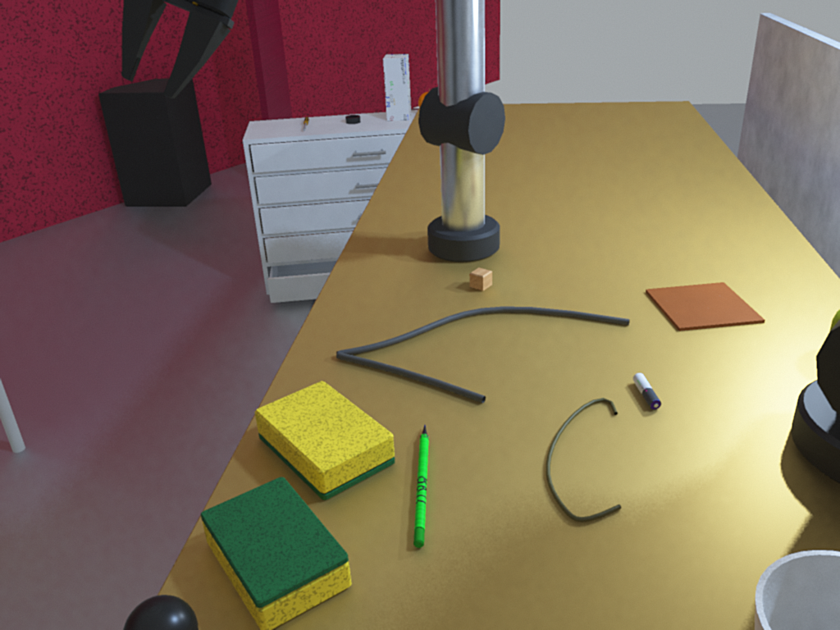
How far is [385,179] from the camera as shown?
126.1 centimetres

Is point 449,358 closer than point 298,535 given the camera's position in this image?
No

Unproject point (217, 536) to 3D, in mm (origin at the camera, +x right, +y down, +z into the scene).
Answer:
(-135, 149, 502)

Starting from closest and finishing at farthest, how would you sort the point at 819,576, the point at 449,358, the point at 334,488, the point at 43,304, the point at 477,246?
the point at 819,576 < the point at 334,488 < the point at 449,358 < the point at 477,246 < the point at 43,304

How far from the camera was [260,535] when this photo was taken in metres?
0.502

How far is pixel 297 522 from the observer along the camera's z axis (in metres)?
0.511

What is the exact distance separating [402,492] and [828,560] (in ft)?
0.967

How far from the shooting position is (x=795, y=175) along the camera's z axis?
1.353 metres

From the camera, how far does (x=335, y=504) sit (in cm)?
56.7

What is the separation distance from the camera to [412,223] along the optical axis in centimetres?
107.5

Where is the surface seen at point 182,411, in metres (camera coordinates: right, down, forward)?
(-0.615, 0.250, 1.942)

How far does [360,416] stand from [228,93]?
135.88 inches

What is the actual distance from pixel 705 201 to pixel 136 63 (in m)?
0.821

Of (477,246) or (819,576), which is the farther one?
(477,246)

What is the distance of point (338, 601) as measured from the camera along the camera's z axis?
19.15 inches

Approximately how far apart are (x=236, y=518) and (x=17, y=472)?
1.492 metres

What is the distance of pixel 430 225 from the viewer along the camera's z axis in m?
0.969
